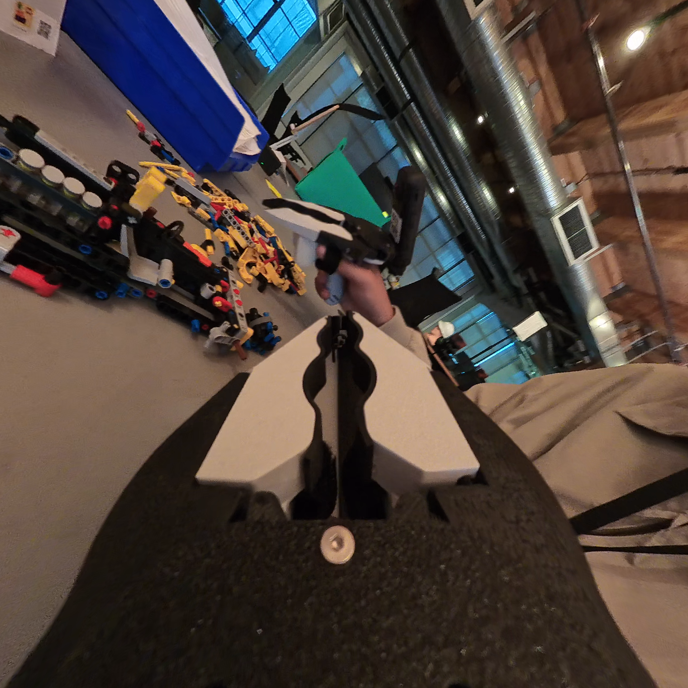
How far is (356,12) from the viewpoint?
171.80 inches

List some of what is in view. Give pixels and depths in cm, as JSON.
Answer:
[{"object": "grey table", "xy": [74, 409], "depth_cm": 12.4}]

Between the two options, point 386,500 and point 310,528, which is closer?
point 310,528

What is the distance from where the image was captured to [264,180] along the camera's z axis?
0.840 m

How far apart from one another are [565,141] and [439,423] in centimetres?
445.9

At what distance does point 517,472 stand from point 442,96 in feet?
18.579

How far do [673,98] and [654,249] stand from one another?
4.390 ft

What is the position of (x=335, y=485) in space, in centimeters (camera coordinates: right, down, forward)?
(-0.7, 12.1, 24.6)

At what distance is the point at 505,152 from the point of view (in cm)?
328.5

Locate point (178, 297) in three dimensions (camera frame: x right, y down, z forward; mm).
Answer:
(-118, -33, 206)

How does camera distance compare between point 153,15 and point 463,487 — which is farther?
point 153,15

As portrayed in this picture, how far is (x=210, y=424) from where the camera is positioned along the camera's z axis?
3.02 inches

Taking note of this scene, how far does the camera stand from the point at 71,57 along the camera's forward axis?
1.013ft

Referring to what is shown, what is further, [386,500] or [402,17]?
[402,17]

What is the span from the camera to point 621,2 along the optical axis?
224.4 centimetres

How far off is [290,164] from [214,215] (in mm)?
2706

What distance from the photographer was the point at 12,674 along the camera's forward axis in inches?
3.04

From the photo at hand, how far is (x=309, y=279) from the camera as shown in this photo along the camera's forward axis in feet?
1.912
